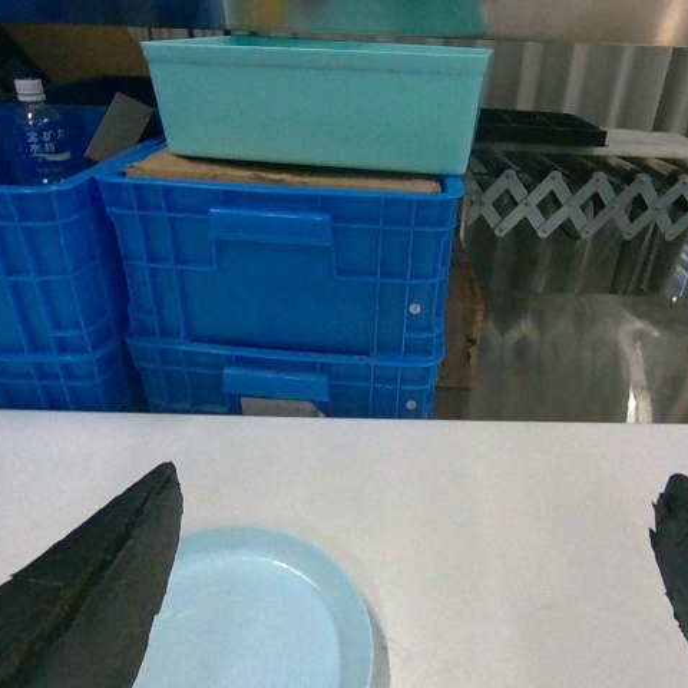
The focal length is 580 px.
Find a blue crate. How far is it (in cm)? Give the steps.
Location: (189, 379)
Edge pixels: (140, 374), (434, 389)
Size in pixels = sqrt((434 - 140)^2 + (389 - 374)^2) = 294 px
Physical size ≈ 29.5 cm
Depth = focal length * physical size / size in pixels = 580 * 29.5 / 294 = 58.2 cm
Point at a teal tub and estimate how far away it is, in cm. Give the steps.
Location: (336, 103)
Edge pixels: (157, 96), (476, 112)
Size in pixels = sqrt((476 - 157)^2 + (112 - 96)^2) = 319 px
Physical size ≈ 29.6 cm
Depth = focal length * physical size / size in pixels = 580 * 29.6 / 319 = 53.8 cm
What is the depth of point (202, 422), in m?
0.53
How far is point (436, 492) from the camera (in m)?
0.46
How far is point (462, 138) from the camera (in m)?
0.51
